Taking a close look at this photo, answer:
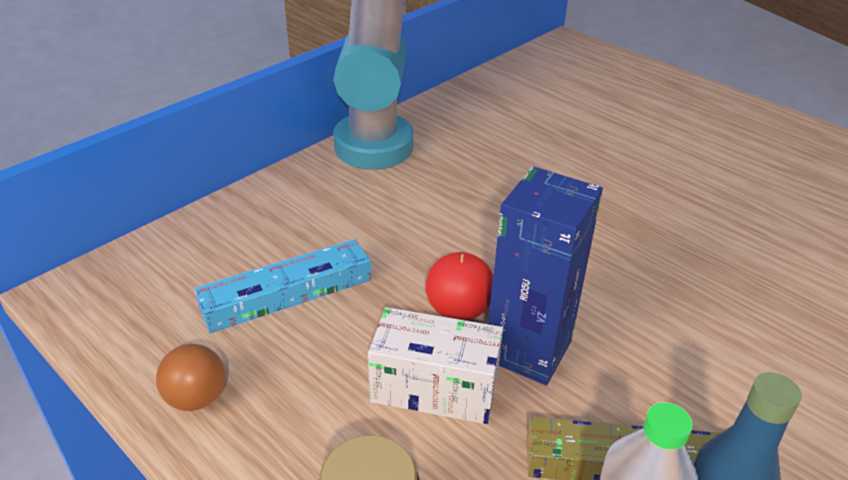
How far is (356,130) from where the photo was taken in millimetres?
1098

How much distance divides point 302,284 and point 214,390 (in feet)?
0.57

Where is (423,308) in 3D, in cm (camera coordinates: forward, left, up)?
(88.1, 0.1, -8.1)

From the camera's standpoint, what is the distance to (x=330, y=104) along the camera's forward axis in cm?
114.8

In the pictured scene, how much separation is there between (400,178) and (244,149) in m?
0.23

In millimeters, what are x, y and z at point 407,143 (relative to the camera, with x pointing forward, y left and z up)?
(1107, 24, 143)

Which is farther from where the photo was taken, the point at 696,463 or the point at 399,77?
the point at 399,77

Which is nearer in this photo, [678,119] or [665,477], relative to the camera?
[665,477]

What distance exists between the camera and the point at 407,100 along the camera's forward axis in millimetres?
1271

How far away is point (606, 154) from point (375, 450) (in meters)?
0.69

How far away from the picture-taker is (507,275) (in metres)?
0.73

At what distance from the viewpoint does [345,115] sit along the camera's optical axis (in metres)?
1.18

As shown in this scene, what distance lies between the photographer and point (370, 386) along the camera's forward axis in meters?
0.76

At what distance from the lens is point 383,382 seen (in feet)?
2.45

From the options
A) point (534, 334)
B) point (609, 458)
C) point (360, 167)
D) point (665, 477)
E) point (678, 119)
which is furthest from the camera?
point (678, 119)

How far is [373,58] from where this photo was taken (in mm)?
1001

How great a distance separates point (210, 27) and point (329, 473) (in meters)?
3.07

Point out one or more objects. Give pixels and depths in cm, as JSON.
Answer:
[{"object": "ball", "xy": [190, 377], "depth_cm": 72.0}]
